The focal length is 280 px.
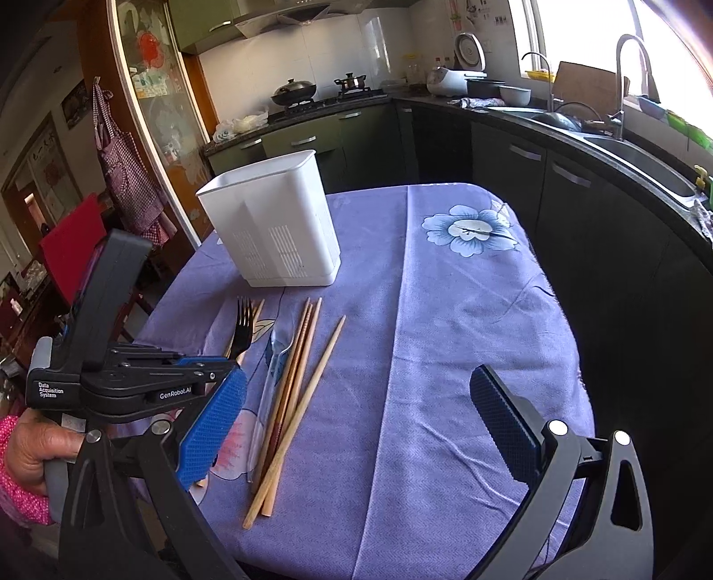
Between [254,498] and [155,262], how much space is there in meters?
2.41

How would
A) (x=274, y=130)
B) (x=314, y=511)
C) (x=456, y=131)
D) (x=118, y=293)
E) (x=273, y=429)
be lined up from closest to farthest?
(x=118, y=293)
(x=314, y=511)
(x=273, y=429)
(x=456, y=131)
(x=274, y=130)

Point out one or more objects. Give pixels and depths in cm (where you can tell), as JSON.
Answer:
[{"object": "fork", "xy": [243, 324], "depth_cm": 32.5}, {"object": "sink", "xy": [633, 152]}, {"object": "clear plastic utensil", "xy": [272, 370]}, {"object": "purple floral cloth", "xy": [446, 357], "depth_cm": 24.2}, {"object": "holder", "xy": [272, 223], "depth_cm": 28.4}, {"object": "red chair", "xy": [74, 241]}]

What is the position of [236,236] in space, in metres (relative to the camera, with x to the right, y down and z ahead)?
(-0.143, -0.070, 0.308)

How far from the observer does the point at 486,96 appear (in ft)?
2.90

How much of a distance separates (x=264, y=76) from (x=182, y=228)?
4.689 feet

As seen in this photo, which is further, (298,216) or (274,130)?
(274,130)

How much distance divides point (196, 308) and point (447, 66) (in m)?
1.98

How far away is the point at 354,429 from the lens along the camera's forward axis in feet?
0.69

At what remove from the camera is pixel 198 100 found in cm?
138.8

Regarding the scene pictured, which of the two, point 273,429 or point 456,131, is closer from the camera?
point 273,429

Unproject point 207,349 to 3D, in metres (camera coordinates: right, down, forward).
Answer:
(-0.185, 0.069, 0.307)

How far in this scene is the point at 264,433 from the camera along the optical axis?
0.22m

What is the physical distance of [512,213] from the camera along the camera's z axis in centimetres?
39.8

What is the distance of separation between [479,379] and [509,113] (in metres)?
0.99

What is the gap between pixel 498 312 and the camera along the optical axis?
261 millimetres

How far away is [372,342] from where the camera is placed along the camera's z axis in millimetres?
271

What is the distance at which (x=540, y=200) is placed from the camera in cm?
61.8
